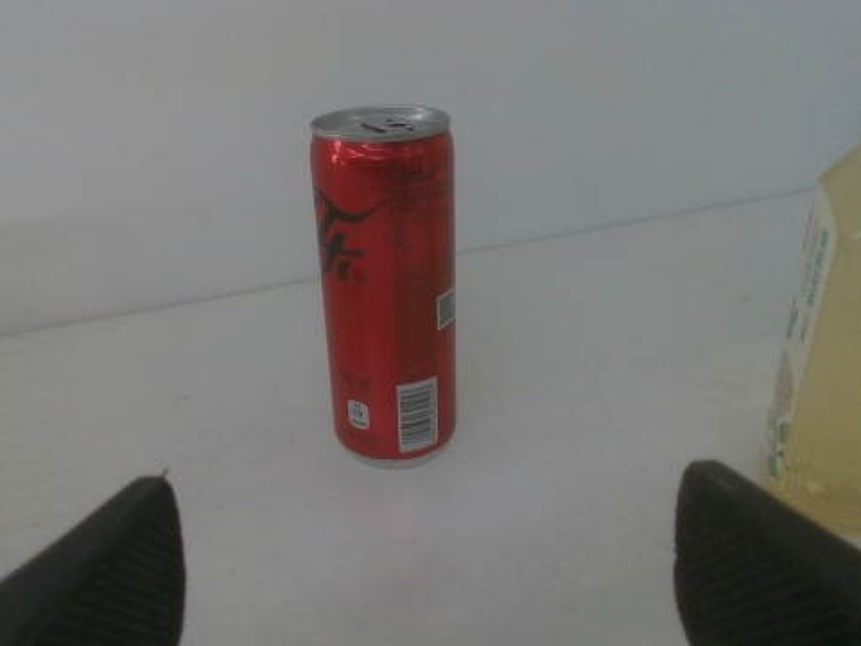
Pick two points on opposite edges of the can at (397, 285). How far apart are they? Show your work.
Physical size ≈ 5.3 cm
Endpoints: (321, 287), (454, 285)
Apparent size = √((454 − 321)² + (287 − 285)²) = 133 px
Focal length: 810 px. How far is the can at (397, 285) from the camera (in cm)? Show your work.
Distance = focal length × physical size ÷ apparent size = 810 × 5.3 ÷ 133 = 32.3 cm
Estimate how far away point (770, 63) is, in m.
0.579
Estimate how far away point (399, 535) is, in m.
0.320
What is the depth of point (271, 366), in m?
0.437
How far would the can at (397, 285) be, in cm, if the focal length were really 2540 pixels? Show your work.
Distance = focal length × physical size ÷ apparent size = 2540 × 5.3 ÷ 133 = 101.2 cm
